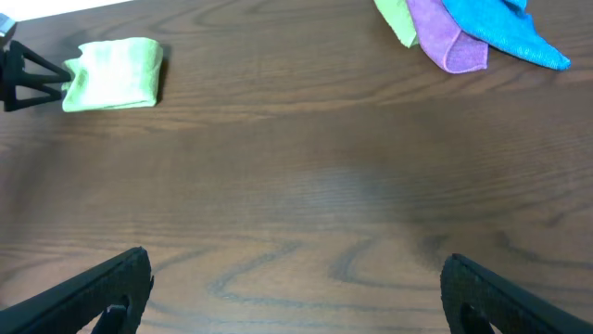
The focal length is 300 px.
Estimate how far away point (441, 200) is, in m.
0.337
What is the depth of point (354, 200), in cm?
35.4
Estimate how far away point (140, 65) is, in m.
0.472
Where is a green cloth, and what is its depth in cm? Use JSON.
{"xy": [114, 70], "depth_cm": 47.7}
